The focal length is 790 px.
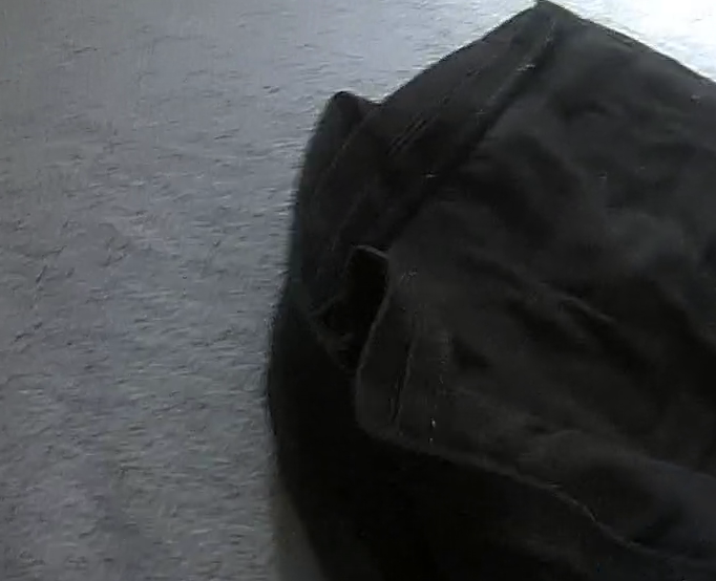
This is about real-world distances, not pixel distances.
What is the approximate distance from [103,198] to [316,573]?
0.421 feet

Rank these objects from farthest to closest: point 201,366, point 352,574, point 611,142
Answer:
1. point 611,142
2. point 201,366
3. point 352,574

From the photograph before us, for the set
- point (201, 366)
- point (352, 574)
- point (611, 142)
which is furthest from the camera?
point (611, 142)

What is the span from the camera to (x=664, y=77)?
12.03 inches

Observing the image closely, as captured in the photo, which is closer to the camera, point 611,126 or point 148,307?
point 148,307

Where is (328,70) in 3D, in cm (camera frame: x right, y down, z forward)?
(-1.3, -8.2, 28.3)

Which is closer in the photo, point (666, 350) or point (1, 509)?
point (1, 509)

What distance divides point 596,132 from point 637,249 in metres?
0.058

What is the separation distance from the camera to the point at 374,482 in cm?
16.4

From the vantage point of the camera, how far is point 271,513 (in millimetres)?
185

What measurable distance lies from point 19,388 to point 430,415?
0.350ft

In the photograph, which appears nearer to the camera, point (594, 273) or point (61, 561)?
point (61, 561)

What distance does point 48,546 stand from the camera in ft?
0.550

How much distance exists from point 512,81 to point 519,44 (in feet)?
0.087

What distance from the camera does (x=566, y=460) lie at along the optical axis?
169 mm

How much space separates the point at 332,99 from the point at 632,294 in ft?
0.400

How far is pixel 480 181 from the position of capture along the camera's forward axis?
0.834 ft

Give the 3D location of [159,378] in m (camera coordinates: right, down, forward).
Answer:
(-0.053, 0.022, 0.199)

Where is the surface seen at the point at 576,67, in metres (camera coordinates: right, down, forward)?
(0.086, -0.094, 0.301)

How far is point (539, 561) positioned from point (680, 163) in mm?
190

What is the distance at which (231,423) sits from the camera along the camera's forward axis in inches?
7.77

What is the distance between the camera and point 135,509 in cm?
17.8

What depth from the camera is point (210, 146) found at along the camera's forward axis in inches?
9.79
